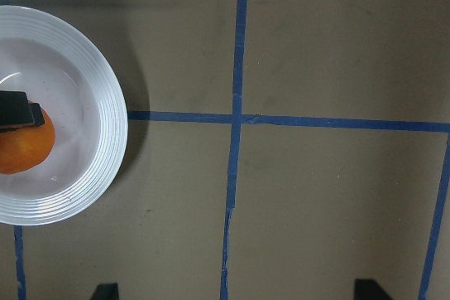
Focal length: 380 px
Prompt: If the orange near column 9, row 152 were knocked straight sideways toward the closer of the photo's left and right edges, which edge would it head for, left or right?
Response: left

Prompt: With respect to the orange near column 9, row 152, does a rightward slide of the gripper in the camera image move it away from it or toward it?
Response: away from it

